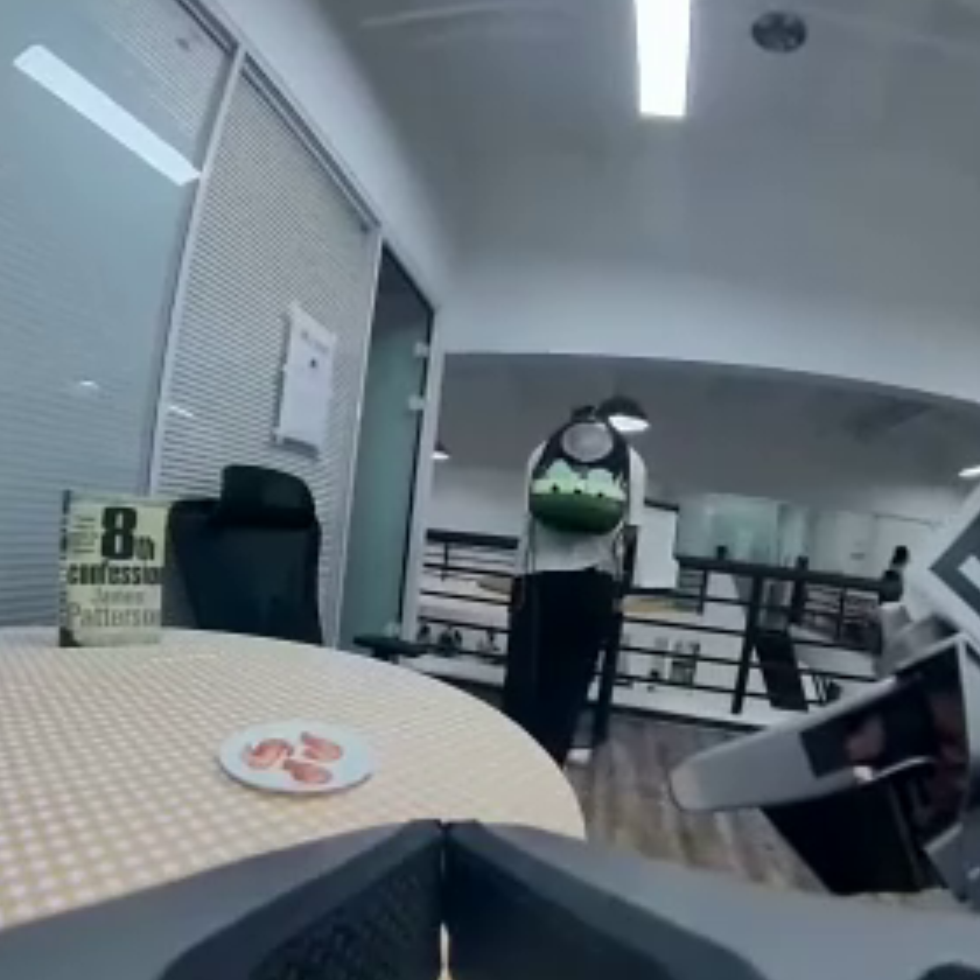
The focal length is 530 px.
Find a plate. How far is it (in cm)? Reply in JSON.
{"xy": [250, 768], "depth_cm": 45.6}
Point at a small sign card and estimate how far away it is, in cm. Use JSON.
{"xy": [113, 568], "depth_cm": 79.7}
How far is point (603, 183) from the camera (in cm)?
272.0
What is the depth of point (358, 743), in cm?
54.3
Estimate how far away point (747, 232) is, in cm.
252.2
